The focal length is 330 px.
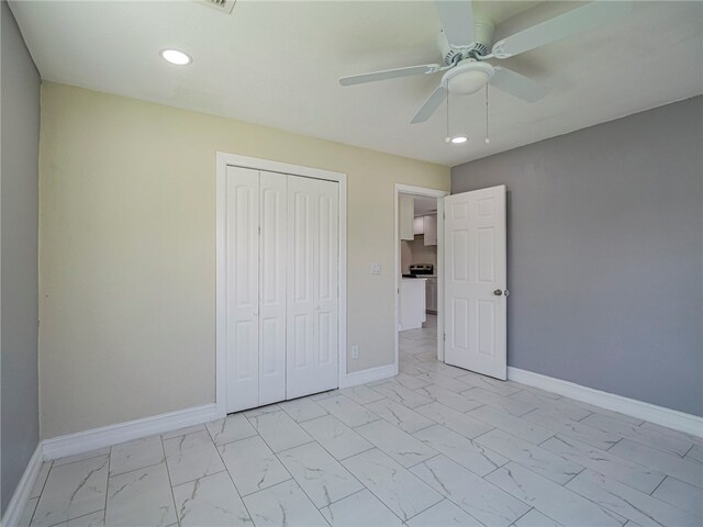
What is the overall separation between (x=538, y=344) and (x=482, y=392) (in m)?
0.78

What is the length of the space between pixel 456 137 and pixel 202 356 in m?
3.02

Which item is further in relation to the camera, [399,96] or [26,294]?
[399,96]

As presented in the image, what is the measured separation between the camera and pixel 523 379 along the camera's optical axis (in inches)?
139

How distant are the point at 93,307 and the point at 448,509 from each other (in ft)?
8.49

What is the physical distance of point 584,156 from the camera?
10.1ft

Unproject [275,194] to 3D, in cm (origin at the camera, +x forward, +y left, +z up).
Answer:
(303, 70, 63)

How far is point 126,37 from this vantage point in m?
1.81

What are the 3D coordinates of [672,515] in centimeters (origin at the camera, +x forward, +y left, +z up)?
(171, -166, -130)

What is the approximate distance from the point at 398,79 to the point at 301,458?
260 centimetres

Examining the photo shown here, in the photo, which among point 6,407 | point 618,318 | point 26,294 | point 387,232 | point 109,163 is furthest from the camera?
point 387,232

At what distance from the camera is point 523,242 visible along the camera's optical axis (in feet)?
11.7

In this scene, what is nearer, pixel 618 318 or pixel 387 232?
pixel 618 318

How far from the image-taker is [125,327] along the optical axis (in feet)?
7.96

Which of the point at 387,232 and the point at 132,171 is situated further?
the point at 387,232

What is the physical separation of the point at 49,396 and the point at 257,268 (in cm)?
162

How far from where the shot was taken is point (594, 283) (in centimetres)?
302

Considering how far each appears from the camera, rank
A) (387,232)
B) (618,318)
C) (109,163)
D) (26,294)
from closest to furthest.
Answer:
1. (26,294)
2. (109,163)
3. (618,318)
4. (387,232)

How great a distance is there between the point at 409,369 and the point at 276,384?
1.69m

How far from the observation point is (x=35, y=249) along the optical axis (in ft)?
6.95

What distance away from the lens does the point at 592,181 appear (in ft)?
9.96

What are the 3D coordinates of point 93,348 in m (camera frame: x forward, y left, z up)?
(2.33, 1.81, -0.60)

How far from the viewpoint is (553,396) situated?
126 inches
